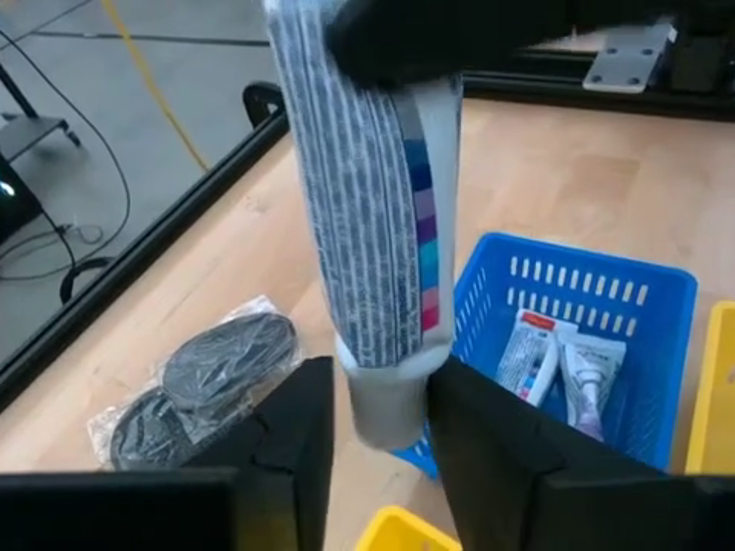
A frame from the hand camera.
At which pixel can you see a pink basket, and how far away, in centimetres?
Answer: No pink basket in view, so I can't say.
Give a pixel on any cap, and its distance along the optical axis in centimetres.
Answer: (383, 401), 9.5 centimeters
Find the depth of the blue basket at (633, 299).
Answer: Looks like 29.5 centimeters.
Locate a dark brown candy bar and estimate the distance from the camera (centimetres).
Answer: I don't see any dark brown candy bar in this image.
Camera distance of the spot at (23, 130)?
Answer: Somewhere near 272.1 centimeters.
